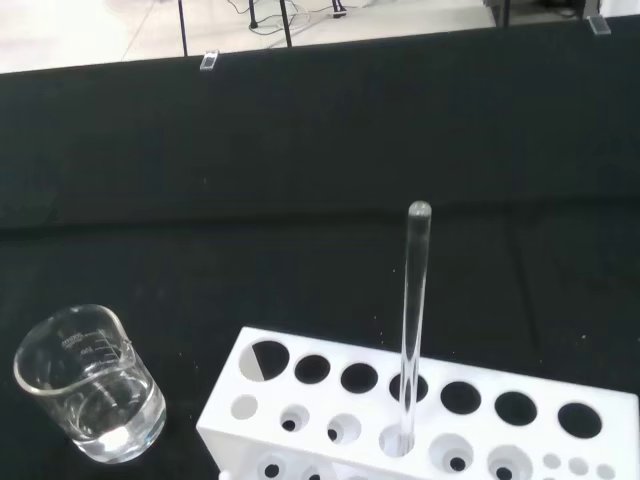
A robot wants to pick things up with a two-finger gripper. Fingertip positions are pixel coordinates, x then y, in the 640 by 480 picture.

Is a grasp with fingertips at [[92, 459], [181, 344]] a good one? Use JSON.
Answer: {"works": false, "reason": "slips"}

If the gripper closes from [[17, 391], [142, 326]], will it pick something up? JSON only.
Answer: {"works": true}

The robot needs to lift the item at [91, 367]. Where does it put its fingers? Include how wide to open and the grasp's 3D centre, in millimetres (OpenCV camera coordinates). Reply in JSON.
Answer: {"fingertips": [[20, 417], [145, 330]], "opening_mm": 89, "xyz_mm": [-155, 86, 402]}

